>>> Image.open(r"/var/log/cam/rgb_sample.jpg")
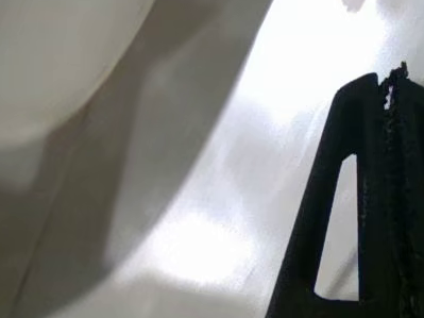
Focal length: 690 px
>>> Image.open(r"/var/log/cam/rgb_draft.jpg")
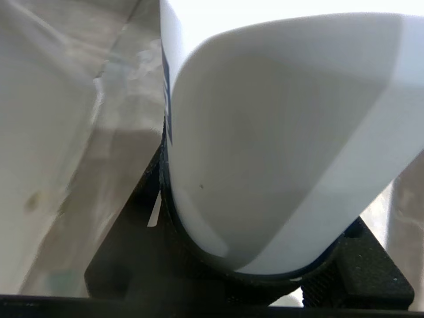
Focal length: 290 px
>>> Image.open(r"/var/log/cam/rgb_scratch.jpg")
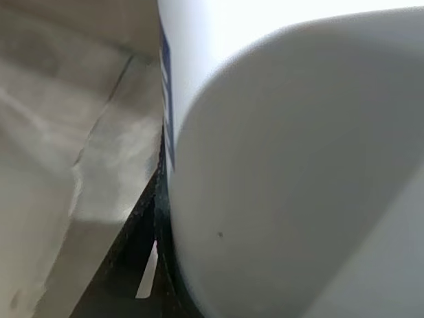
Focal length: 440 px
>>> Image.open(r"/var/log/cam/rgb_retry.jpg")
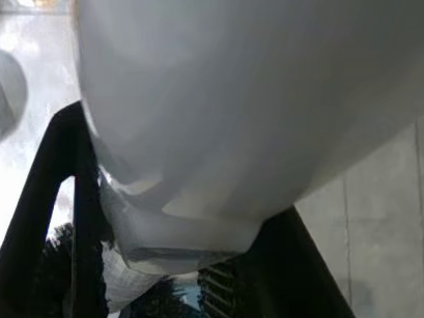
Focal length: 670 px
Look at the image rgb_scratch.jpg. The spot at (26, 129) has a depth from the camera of 45.1cm.
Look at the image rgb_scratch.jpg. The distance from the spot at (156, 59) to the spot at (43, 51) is 12.0cm.
